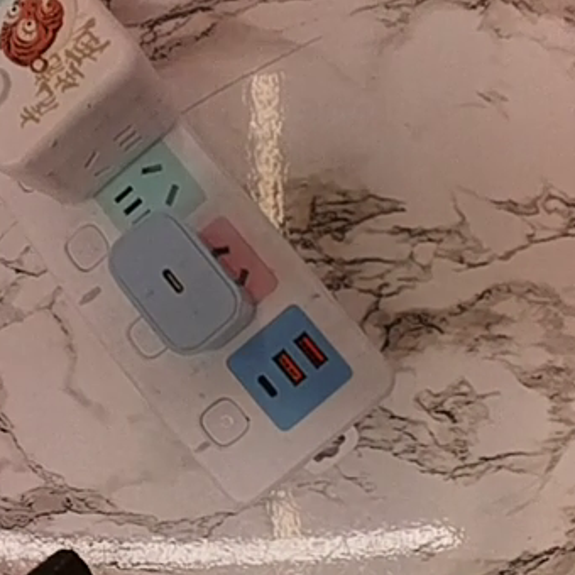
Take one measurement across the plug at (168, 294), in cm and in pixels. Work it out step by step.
Real span: about 2.7 cm
Edge pixels: (144, 316), (212, 256)
Apparent span = sqrt((212 - 144)^2 + (316 - 256)^2) = 91 px
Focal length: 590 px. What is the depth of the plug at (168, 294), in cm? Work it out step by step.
Distance from the camera = focal length * real span / apparent span = 590 * 2.7 / 91 = 17.5 cm
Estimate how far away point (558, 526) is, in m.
0.239
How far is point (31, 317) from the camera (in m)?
0.234
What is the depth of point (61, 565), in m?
0.084
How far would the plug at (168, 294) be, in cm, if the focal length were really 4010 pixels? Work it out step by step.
Distance from the camera = focal length * real span / apparent span = 4010 * 2.7 / 91 = 119.0 cm
